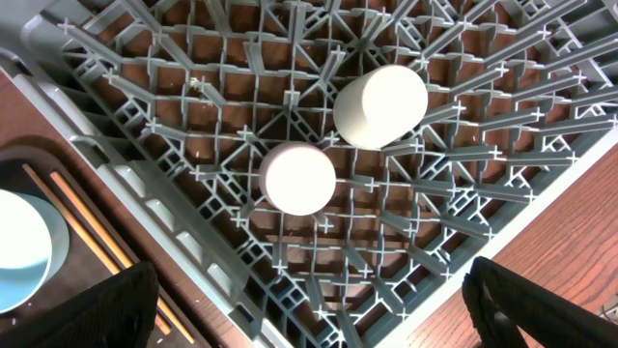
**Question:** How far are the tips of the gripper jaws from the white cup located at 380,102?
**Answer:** About 197 millimeters.

